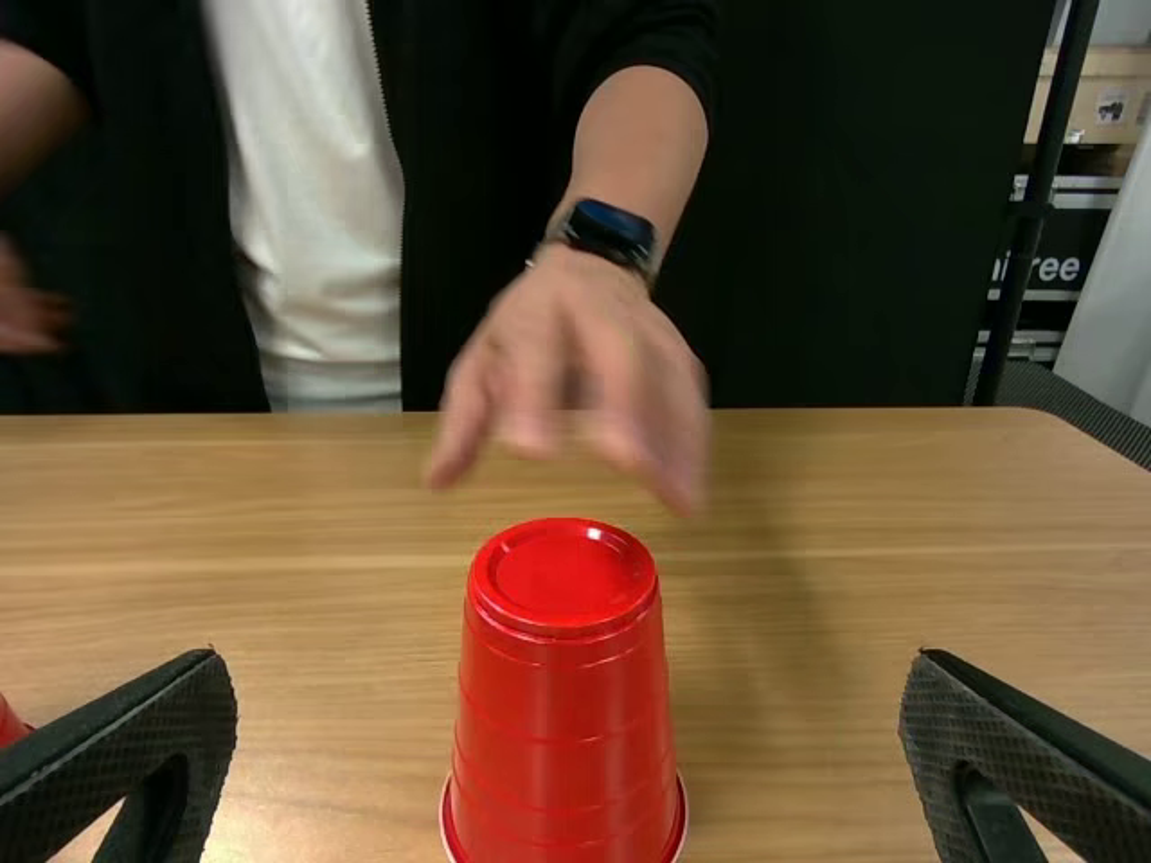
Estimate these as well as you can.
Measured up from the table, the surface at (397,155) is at 21.9 cm.
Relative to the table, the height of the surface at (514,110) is 25.3 cm.
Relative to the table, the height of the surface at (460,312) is 8.1 cm.
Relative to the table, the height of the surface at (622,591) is 11.5 cm.
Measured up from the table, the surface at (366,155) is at 21.8 cm.
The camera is 25.3 cm above the table.
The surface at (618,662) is 10.1 cm above the table.
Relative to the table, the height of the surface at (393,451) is 0.0 cm.
